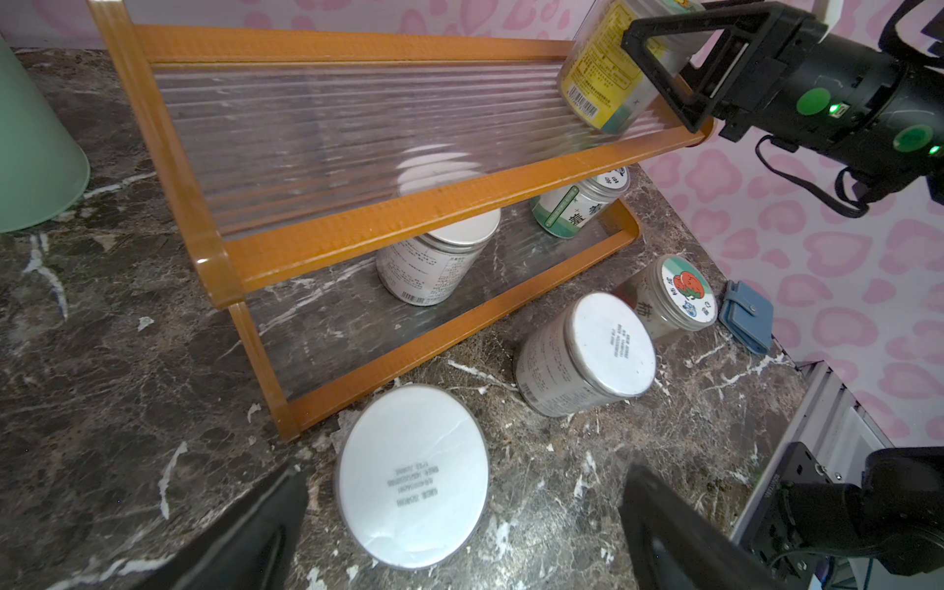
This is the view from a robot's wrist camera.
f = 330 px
Say whether the pictured-lid container located at (602,77) is left of the gripper. (Y/N)
N
if the hand moves 40 cm straight ahead, does it still fall short of the pictured-lid container located at (602,77)
(Y/N)
N
how far up or down should you move the gripper, in its own frame, to line up on the pictured-lid container located at (602,77)?
11 cm up
